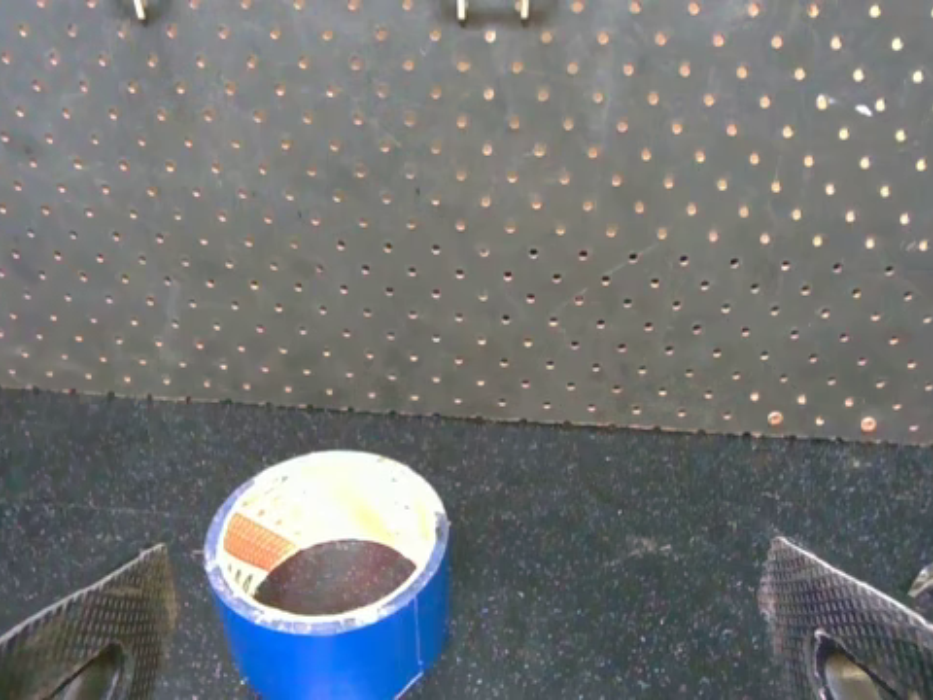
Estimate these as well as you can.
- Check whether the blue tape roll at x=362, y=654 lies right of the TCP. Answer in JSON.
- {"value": false}
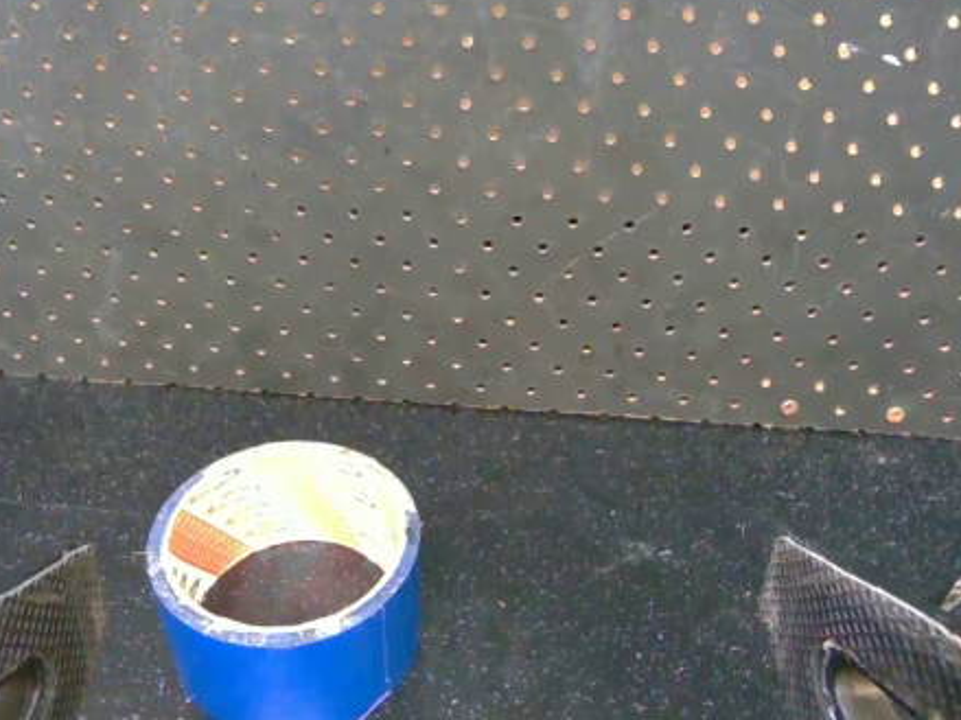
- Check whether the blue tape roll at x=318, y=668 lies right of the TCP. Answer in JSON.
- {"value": false}
